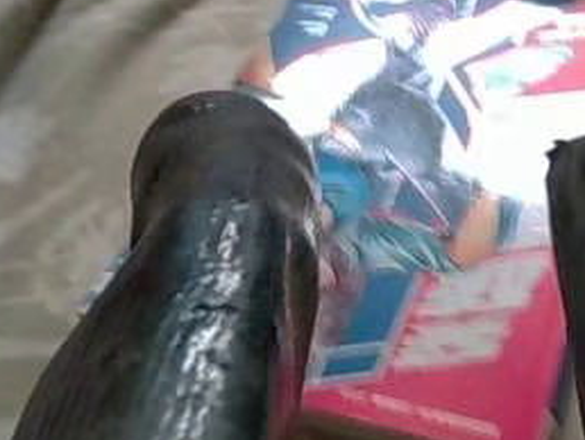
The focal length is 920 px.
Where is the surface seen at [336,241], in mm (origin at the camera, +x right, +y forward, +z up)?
(15, 306, -7)

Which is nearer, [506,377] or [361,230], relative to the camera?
[506,377]

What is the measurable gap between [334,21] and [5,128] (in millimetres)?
142

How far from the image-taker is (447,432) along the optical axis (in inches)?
10.16

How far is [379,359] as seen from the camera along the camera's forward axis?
0.904 ft

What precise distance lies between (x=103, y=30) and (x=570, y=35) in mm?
205

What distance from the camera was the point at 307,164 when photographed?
9.7 centimetres

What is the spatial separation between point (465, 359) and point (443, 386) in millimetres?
11

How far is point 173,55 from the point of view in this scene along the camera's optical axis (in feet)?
1.29

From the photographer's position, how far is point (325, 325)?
286 mm

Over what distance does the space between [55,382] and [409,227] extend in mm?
241

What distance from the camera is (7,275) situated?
33.6 centimetres

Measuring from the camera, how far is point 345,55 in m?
0.37

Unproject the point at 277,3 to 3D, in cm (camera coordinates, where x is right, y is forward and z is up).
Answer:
(-0.6, 40.6, 9.7)

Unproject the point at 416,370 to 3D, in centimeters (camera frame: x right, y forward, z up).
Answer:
(3.7, 27.1, -4.5)

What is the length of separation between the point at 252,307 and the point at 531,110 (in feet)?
0.93

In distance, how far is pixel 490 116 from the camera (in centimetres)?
33.2

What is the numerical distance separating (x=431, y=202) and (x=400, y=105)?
0.05 m

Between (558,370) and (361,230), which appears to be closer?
(558,370)

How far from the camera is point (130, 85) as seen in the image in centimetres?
38.9
